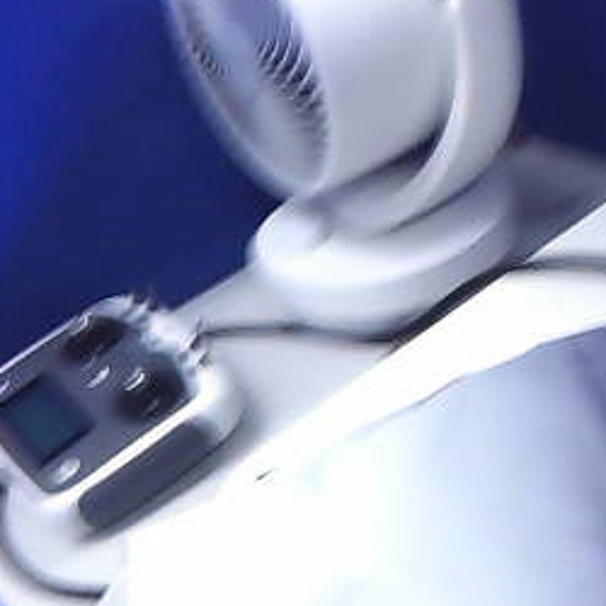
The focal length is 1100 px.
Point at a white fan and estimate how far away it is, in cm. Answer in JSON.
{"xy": [342, 23], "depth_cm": 69.8}
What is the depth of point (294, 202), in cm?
92.9
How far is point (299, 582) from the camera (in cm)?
39.5
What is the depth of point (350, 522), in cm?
40.4
